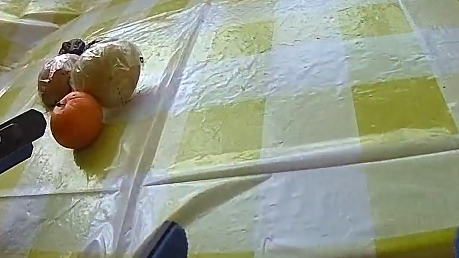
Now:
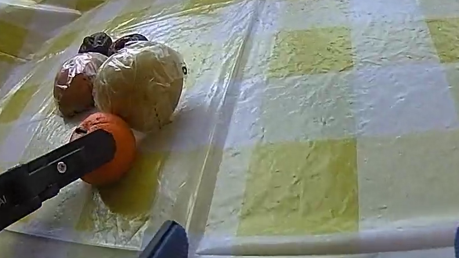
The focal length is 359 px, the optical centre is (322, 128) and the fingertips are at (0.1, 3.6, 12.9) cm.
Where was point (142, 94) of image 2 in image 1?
[108, 76]
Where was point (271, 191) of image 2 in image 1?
[199, 138]
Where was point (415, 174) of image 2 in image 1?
[308, 119]
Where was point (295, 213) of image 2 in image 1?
[215, 151]
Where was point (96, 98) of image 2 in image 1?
[72, 83]
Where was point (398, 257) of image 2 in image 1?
[288, 175]
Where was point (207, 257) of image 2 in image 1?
[149, 187]
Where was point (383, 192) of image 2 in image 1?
[281, 132]
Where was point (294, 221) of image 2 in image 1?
[213, 157]
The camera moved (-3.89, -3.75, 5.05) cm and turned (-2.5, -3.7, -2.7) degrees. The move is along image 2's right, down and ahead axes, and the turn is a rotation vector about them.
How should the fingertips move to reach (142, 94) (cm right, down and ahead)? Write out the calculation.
In image 1: (108, 76)
Lens distortion: too large to triangulate
Depth by eye ≈ 19.6 cm
Right of the camera ≈ -10.8 cm
Down from the camera ≈ -2.1 cm
From the fingertips = (right, down, depth) - fingertips = (-10.8, -2.1, 19.6) - (0.1, 3.6, 12.9) = (-10.9, -5.7, 6.7) cm
Is that point where the fingertips would close? no
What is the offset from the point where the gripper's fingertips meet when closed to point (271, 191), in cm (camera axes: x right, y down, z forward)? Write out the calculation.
In image 1: (199, 138)
Lens distortion: small
With the camera's turn undone = (199, 138) rotated by (2.5, 3.7, 2.7) degrees = (224, 117)
Parallax in y = 117 - 191 = -74 px
Pixels from centre = 117 - 128 = -11 px
Depth = (focal length · move down - pixels from centre · move ahead) / parallax = (359 · (-3.75) - (-11) · 5.05) / (-74) = (-1346.25 - (-55.55)) / (-74) = -1290.7 / (-74) = 17.4 cm
Right of the camera = (x - centre x) · depth / focal length = (271 - 322) · 17.4 / 359 = -2.5 cm
Down from the camera = (y - centre y) · depth / focal length = (191 - 128) · 17.4 / 359 = 3.1 cm
From the fingertips = (right, down, depth) - fingertips = (-2.5, 3.1, 17.4) - (0.1, 3.6, 12.9) = (-2.6, -0.5, 4.5) cm
Is that point where the fingertips would close? no
